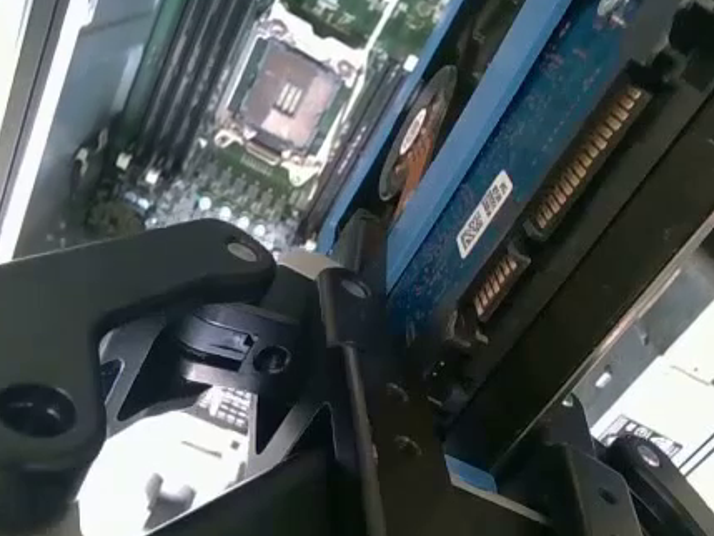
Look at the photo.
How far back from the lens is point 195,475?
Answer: approx. 62.5 cm
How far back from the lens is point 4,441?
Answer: approx. 6.3 cm
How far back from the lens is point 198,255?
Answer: approx. 10.2 cm
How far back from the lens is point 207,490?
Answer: approx. 63.4 cm
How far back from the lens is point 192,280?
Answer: approx. 9.6 cm
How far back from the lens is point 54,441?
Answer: approx. 6.6 cm
